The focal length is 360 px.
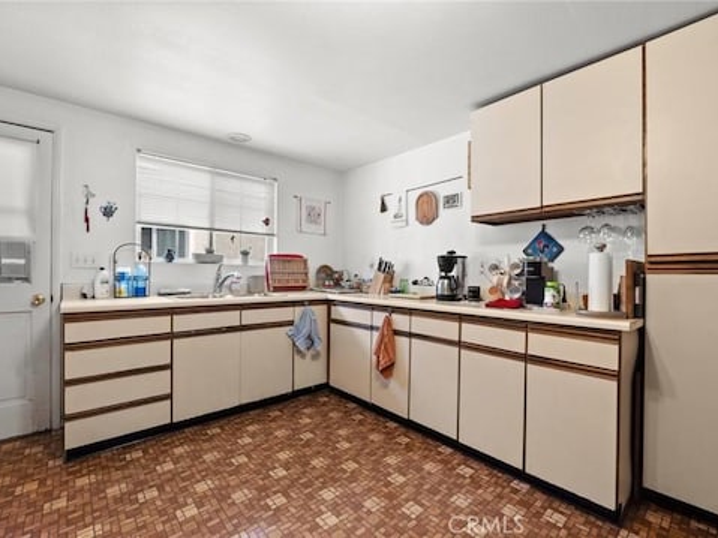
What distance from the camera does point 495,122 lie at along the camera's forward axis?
248 centimetres

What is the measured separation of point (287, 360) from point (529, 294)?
2060 mm

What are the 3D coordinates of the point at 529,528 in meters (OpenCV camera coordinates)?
(0.79, 1.20, 1.65)

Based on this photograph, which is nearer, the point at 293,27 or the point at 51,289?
the point at 293,27

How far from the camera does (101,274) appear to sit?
109 inches

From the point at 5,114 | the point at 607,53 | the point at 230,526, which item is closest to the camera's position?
the point at 230,526

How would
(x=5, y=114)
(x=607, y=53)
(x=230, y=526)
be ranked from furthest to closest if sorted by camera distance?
(x=5, y=114), (x=607, y=53), (x=230, y=526)

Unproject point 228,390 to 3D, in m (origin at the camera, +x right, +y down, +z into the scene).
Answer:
(-1.03, 0.96, 2.82)

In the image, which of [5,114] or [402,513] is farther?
[5,114]

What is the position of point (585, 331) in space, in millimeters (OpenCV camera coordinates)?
(1128, 313, 1777)

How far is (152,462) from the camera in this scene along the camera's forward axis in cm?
217

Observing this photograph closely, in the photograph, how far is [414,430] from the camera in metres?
2.64

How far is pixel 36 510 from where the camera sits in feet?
5.70

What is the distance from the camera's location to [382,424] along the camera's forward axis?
9.00ft

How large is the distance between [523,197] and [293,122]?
1.90m

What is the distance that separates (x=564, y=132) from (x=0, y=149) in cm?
372

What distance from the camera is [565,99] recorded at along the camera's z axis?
2.13 metres

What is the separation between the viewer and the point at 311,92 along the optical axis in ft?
8.06

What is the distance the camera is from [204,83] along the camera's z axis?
2.34 m

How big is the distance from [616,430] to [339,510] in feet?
4.53

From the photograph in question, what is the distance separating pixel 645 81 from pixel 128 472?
3.54m

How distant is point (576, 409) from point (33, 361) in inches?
138

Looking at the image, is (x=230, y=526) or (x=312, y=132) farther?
(x=312, y=132)
